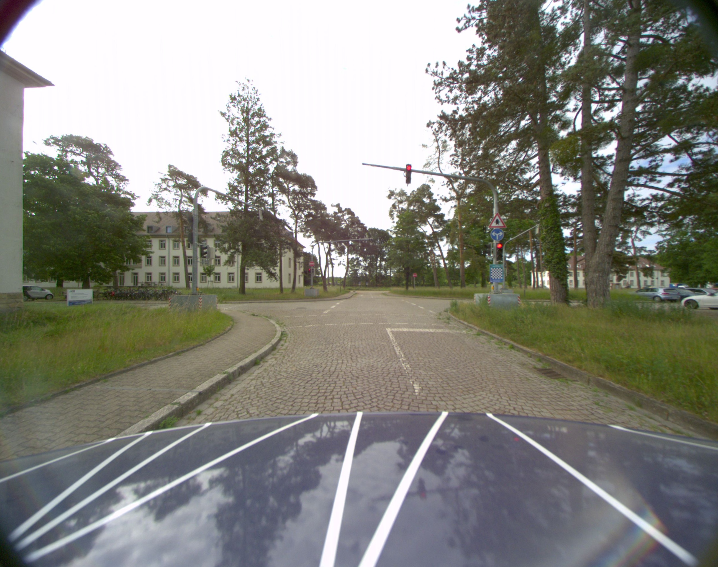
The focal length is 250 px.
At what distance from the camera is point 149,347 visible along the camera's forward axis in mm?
5471

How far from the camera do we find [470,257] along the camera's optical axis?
3129cm

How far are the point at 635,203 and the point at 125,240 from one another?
127 ft

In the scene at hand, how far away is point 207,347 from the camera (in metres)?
6.42

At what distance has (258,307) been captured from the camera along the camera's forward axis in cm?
1823

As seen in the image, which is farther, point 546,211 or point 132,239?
point 132,239

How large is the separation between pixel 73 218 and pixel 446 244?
37785mm

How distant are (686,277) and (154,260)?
453ft

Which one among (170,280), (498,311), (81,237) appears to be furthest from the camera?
(170,280)

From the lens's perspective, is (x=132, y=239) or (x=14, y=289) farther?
(x=132, y=239)

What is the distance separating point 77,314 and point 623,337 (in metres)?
22.4

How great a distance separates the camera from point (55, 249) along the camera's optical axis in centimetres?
2000

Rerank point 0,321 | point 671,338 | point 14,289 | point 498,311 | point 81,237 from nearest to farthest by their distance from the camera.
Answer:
point 671,338 → point 498,311 → point 0,321 → point 14,289 → point 81,237

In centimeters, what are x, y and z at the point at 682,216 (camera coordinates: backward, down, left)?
(-1123, -312, -1433)

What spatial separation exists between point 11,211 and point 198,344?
1489 cm

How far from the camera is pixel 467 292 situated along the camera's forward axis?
30.9 meters

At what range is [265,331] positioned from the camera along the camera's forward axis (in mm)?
9047

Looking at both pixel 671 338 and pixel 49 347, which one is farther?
pixel 671 338

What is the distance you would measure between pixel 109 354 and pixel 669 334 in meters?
12.3

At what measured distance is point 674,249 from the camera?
72.2m

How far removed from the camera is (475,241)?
3104 centimetres

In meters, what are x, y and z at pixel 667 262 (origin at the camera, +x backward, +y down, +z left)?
(-72.04, -6.90, -87.75)

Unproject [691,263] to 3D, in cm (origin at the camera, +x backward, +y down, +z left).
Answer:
(-7022, -631, -9211)
